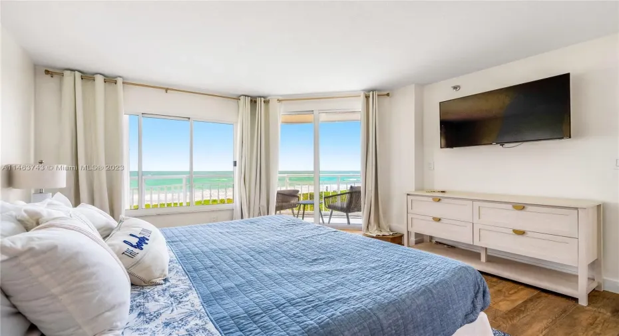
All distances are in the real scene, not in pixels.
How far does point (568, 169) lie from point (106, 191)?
5.11m

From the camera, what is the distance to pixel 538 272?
8.73ft

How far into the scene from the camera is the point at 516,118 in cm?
284

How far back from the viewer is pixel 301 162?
15.7ft

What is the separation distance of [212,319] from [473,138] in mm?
3353

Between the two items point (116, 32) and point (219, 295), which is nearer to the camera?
point (219, 295)

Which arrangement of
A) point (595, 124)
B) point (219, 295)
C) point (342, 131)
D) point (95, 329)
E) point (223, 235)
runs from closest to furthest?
point (95, 329) < point (219, 295) < point (223, 235) < point (595, 124) < point (342, 131)

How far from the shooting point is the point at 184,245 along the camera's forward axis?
6.10ft

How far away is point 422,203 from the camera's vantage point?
11.2 feet

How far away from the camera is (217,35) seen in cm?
245

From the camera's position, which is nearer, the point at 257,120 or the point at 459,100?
the point at 459,100

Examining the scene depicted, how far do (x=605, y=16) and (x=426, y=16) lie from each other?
143 centimetres

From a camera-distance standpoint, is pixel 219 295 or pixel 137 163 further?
pixel 137 163

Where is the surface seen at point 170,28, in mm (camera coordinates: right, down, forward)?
(-1178, -1186, 2316)

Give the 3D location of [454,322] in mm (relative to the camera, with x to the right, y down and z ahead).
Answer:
(648, 688, 1217)

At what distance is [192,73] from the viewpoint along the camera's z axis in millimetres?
3436

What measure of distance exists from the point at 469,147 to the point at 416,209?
1041mm

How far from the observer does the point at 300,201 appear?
4.82m

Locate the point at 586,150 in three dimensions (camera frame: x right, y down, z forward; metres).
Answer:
(2.62, -0.16, 2.58)

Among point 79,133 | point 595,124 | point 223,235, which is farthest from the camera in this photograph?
point 79,133

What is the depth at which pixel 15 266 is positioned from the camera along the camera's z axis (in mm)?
723

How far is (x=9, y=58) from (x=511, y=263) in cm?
530

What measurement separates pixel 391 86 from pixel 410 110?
1.47 ft
